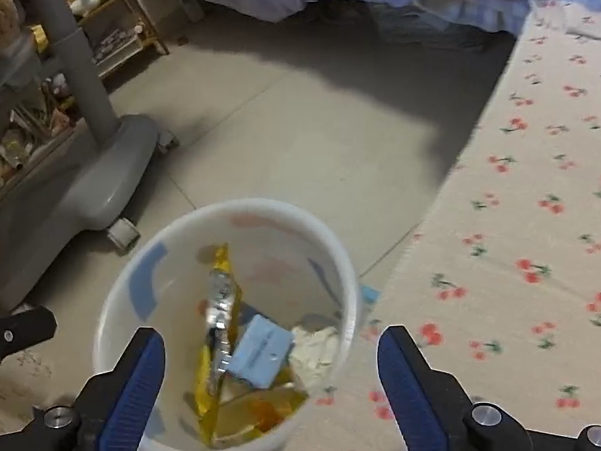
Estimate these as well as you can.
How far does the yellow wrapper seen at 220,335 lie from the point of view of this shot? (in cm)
The depth is 31.9 cm.
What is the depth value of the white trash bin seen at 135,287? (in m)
Around 0.303 m.
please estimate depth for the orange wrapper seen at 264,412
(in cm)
Looks like 29.4 cm.
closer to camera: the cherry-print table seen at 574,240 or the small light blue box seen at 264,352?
The cherry-print table is nearer.
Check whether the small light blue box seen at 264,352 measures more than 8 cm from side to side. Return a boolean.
False
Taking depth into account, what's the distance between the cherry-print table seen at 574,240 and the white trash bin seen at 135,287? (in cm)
My estimate is 29.4 cm.
